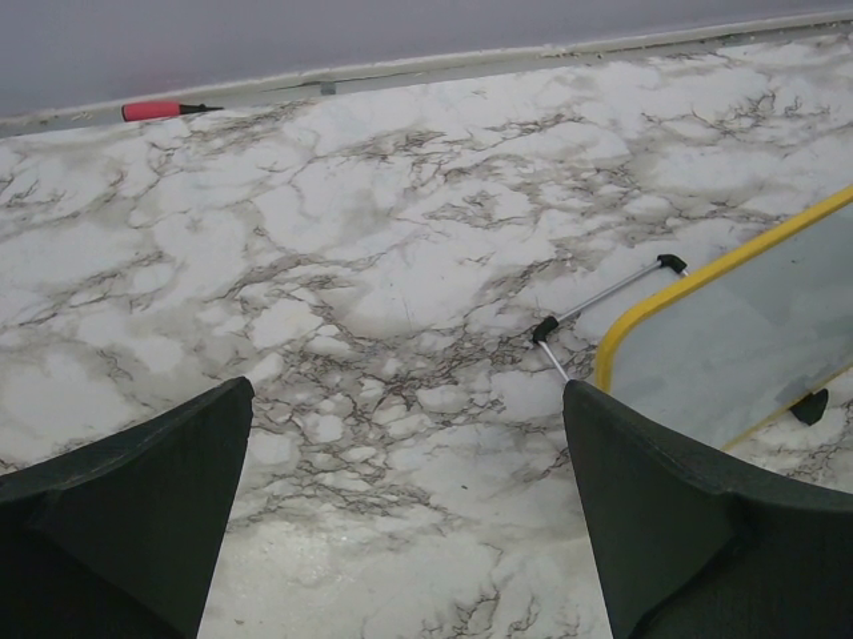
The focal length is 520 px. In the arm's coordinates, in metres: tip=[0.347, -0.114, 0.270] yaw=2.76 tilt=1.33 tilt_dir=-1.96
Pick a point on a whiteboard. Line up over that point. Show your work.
Whiteboard: pixel (756, 336)
Going straight down, the gripper lands at: (413, 506)
Error right in the image ≈ 0.182 m
Error up in the image ≈ 0.068 m
Image right, in the arm's axes = (cos(yaw), sin(yaw)) = (cos(2.76), sin(2.76)) = (-0.928, 0.372)
Image up, in the arm's axes = (-sin(yaw), cos(yaw)) = (-0.372, -0.928)
Move = error right * image right + error up * image up = 0.182 * (-0.928, 0.372) + 0.068 * (-0.372, -0.928) = (-0.194, 0.005) m
New position = tip + move = (0.347, -0.114) + (-0.194, 0.005) = (0.153, -0.109) m
Distance to move = sqrt((-0.194)^2 + 0.005^2) = 0.194 m
Already lined up (within 0.02 m)? 0.194 >= 0.02, so no
